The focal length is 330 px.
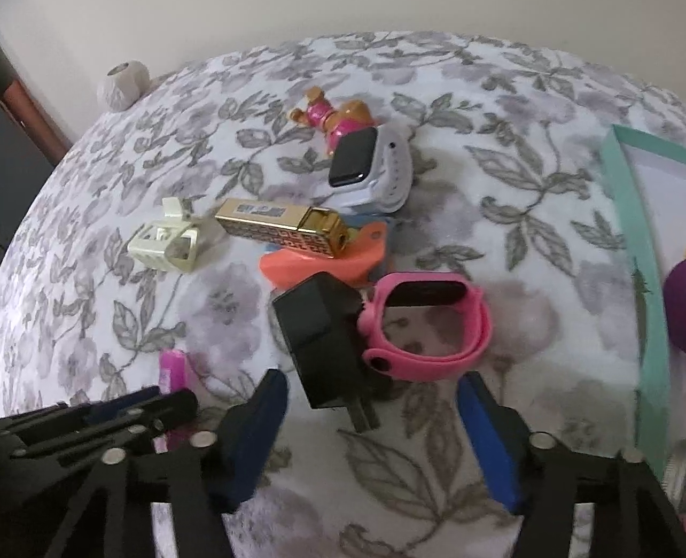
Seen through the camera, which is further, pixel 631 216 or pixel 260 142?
pixel 260 142

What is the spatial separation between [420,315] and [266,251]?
103 mm

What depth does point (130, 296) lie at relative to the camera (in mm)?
222

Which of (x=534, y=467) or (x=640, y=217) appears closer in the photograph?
(x=534, y=467)

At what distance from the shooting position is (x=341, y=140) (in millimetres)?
179

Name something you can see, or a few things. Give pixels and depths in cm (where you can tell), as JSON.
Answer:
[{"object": "gold lighter", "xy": [284, 227], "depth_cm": 15.5}, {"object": "white smartwatch", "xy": [364, 168], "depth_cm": 16.1}, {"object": "pink watch band", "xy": [428, 328]}, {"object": "toy bear", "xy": [335, 117], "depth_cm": 20.2}, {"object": "black plug adapter", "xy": [319, 339], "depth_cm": 12.6}, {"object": "teal-rimmed tray", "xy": [631, 232], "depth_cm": 13.3}]

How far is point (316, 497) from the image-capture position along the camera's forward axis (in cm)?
13.0

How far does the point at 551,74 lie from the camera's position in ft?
0.769

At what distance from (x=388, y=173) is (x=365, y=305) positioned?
0.096 meters

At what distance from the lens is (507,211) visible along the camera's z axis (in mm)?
175

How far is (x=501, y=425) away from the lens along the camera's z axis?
0.246ft

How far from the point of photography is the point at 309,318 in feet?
0.429

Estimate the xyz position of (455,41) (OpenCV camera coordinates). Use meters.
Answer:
(0.124, -0.278, 0.292)

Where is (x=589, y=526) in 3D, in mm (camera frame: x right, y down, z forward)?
(113, 116, 87)

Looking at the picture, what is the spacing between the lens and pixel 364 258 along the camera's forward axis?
160 millimetres

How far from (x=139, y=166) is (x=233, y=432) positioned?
366mm

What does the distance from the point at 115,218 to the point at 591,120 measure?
459 mm

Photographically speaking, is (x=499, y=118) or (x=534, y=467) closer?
(x=534, y=467)
